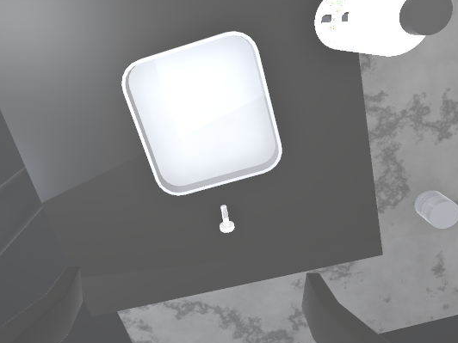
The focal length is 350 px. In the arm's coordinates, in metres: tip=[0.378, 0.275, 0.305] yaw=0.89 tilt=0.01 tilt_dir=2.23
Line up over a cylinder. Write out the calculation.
Cylinder: pixel (437, 209)
Spot straight below the gripper: (197, 116)
Gap right in the image ~ 0.298 m
Gap up in the image ~ -0.102 m
Image right, in the arm's axes = (cos(yaw), sin(yaw)) = (cos(0.89), sin(0.89)) = (0.629, 0.777)
Image up, in the arm's axes = (-sin(yaw), cos(yaw)) = (-0.777, 0.629)
Move = gap right * image right + gap up * image up = 0.298 * (0.629, 0.777) + (-0.102) * (-0.777, 0.629) = (0.267, 0.167) m
Target = tip + move = (0.378, 0.275) + (0.267, 0.167) = (0.645, 0.442) m
Length of the move = sqrt(0.267**2 + 0.167**2) = 0.315 m
Already lined up (within 0.02 m)? 0.315 >= 0.02, so no
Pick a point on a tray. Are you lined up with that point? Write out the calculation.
Tray: pixel (203, 113)
Spot straight below the gripper: (197, 116)
Gap right in the image ~ 0.007 m
Gap up in the image ~ 0.003 m
Image right, in the arm's axes = (cos(yaw), sin(yaw)) = (cos(0.89), sin(0.89)) = (0.629, 0.777)
Image up, in the arm's axes = (-sin(yaw), cos(yaw)) = (-0.777, 0.629)
Move = gap right * image right + gap up * image up = 0.007 * (0.629, 0.777) + 0.003 * (-0.777, 0.629) = (0.002, 0.007) m
Target = tip + move = (0.378, 0.275) + (0.002, 0.007) = (0.380, 0.282) m
Length of the move = sqrt(0.002**2 + 0.007**2) = 0.007 m
Lined up (within 0.02 m)? 0.007 < 0.02, so yes
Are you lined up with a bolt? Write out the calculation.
Bolt: pixel (225, 223)
Spot straight below the gripper: (197, 116)
Gap right in the image ~ 0.041 m
Gap up in the image ~ -0.139 m
Image right, in the arm's axes = (cos(yaw), sin(yaw)) = (cos(0.89), sin(0.89)) = (0.629, 0.777)
Image up, in the arm's axes = (-sin(yaw), cos(yaw)) = (-0.777, 0.629)
Move = gap right * image right + gap up * image up = 0.041 * (0.629, 0.777) + (-0.139) * (-0.777, 0.629) = (0.134, -0.056) m
Target = tip + move = (0.378, 0.275) + (0.134, -0.056) = (0.512, 0.219) m
Length of the move = sqrt(0.134**2 + (-0.056)**2) = 0.145 m
Lined up (within 0.02 m)? 0.145 >= 0.02, so no
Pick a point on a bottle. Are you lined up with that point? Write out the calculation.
Bottle: pixel (382, 15)
Spot straight below the gripper: (197, 116)
Gap right in the image ~ 0.141 m
Gap up in the image ~ 0.113 m
Image right, in the arm's axes = (cos(yaw), sin(yaw)) = (cos(0.89), sin(0.89)) = (0.629, 0.777)
Image up, in the arm's axes = (-sin(yaw), cos(yaw)) = (-0.777, 0.629)
Move = gap right * image right + gap up * image up = 0.141 * (0.629, 0.777) + 0.113 * (-0.777, 0.629) = (0.001, 0.181) m
Target = tip + move = (0.378, 0.275) + (0.001, 0.181) = (0.379, 0.456) m
Length of the move = sqrt(0.001**2 + 0.181**2) = 0.181 m
Lined up (within 0.02 m)? 0.181 >= 0.02, so no
